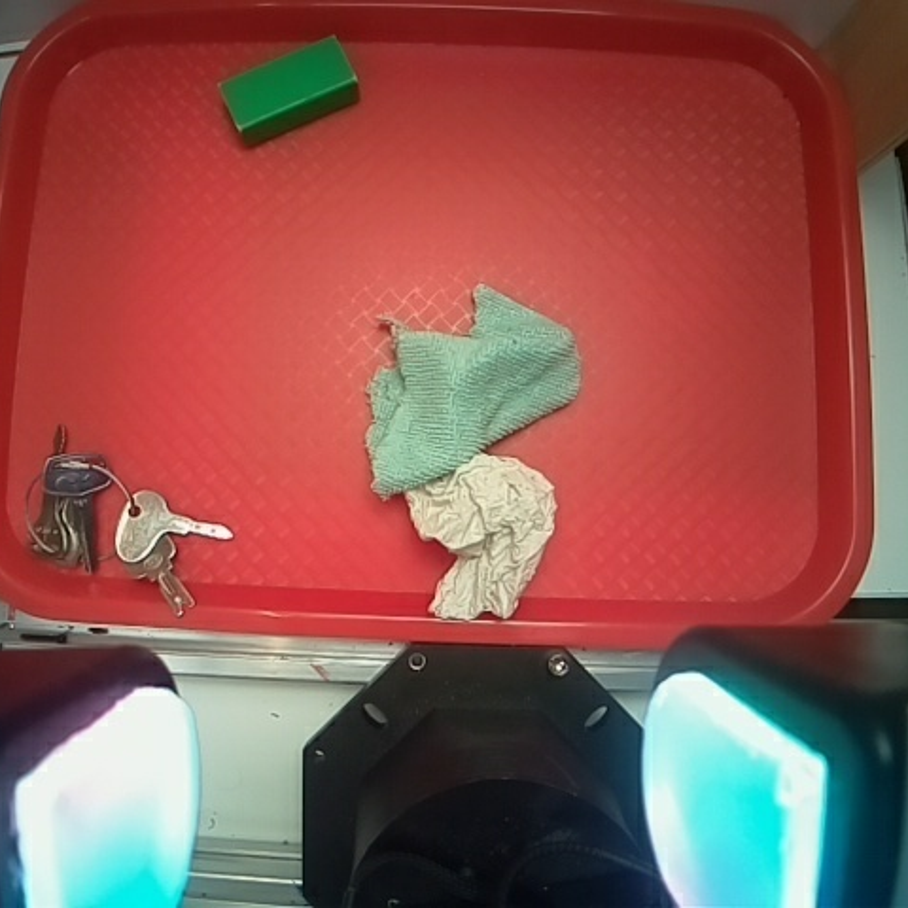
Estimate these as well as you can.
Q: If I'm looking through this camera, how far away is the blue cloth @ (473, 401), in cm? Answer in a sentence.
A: The camera is separated from the blue cloth @ (473, 401) by 28.4cm.
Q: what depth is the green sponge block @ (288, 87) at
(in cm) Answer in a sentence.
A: The green sponge block @ (288, 87) appears at a camera distance of 30.3cm.
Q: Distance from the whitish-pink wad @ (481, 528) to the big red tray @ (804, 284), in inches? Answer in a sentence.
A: The vector from the big red tray @ (804, 284) to the whitish-pink wad @ (481, 528) has a length of 8.3in.
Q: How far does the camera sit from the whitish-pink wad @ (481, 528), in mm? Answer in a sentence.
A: From the lens, the whitish-pink wad @ (481, 528) is about 277mm away.
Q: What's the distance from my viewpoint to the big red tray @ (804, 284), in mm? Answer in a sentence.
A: Looking through the camera, the big red tray @ (804, 284) is about 306mm away.
